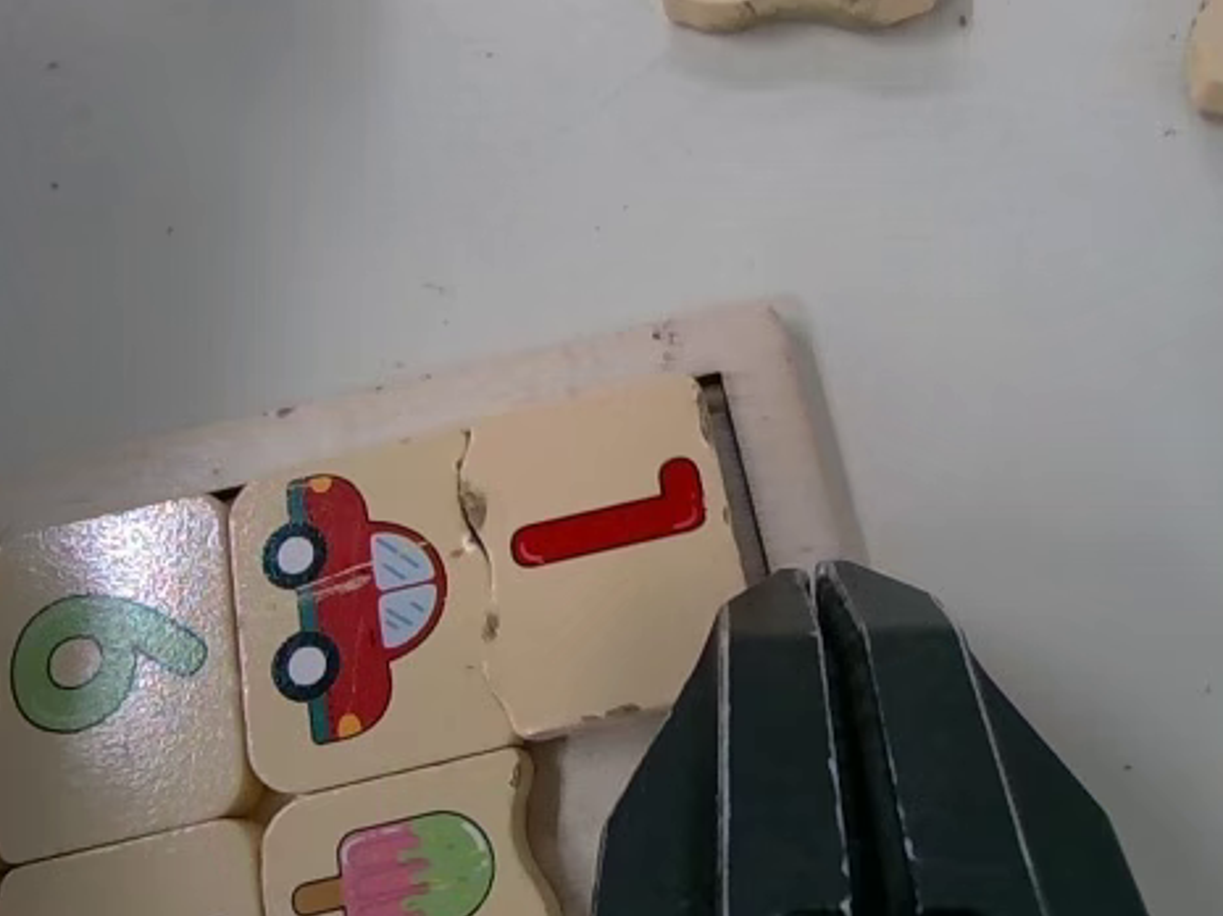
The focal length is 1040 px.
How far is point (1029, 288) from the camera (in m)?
0.122
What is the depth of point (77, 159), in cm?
13.4
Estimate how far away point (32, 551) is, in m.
0.115
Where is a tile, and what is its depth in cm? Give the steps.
Position in the image: (109, 614)
Opposite edges: (86, 522), (124, 838)
Apparent size = sqrt((124 - 86)^2 + (838 - 522)^2) = 318 px
True size ≈ 3.5 cm
Depth = focal length * true size / apparent size = 1040 * 3.5 / 318 = 11.4 cm
